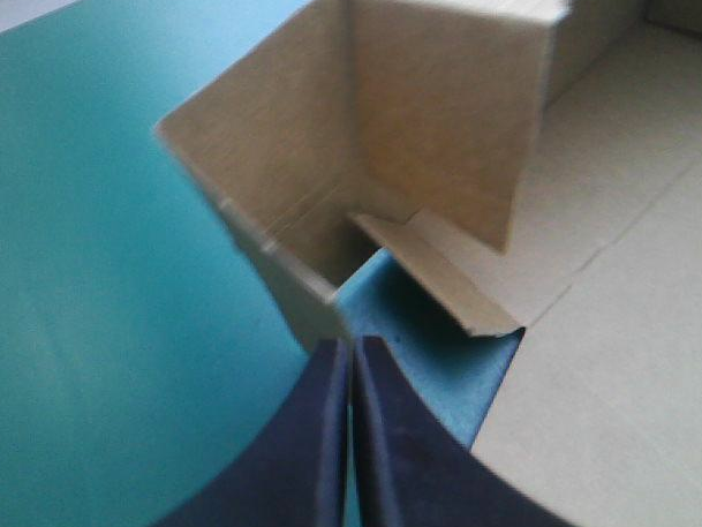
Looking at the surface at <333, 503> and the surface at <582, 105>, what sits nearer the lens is the surface at <333, 503>.
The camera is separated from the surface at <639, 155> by thirty-nine centimetres.
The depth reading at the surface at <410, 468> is seven centimetres.
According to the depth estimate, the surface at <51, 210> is forty-two centimetres from the camera.
